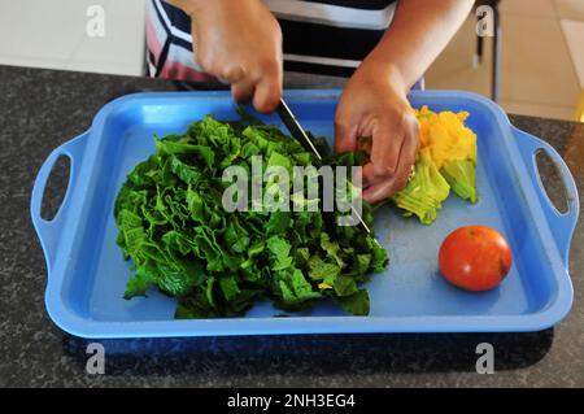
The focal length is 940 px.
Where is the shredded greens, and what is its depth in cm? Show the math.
Position in the image: (236, 242)
Opposite edges: (120, 192), (379, 270)
Apparent size = √((379 - 120)² + (270 - 192)²) = 270 px
True size ≈ 24.0 cm
Distance = focal length × true size / apparent size = 940 × 24.0 / 270 = 83.6 cm
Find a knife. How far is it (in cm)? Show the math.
Position in the image: (309, 147)
Opposite edges: (279, 104), (379, 245)
Apparent size = √((379 - 279)² + (245 - 104)²) = 173 px
True size ≈ 16.9 cm
Distance = focal length × true size / apparent size = 940 × 16.9 / 173 = 91.8 cm
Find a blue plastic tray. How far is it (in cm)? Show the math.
Position in the image: (405, 239)
Opposite edges: (35, 223), (569, 239)
Apparent size = √((569 - 35)² + (239 - 223)²) = 534 px
True size ≈ 49.1 cm
Distance = focal length × true size / apparent size = 940 × 49.1 / 534 = 86.4 cm
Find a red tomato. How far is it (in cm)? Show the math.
Position in the image: (475, 258)
Opposite edges: (439, 257), (510, 258)
Apparent size = √((510 - 439)² + (258 - 257)²) = 71 px
True size ≈ 6.3 cm
Distance = focal length × true size / apparent size = 940 × 6.3 / 71 = 83.4 cm
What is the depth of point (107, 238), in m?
0.881
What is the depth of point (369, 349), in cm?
80.2
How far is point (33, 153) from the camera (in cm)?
93.8
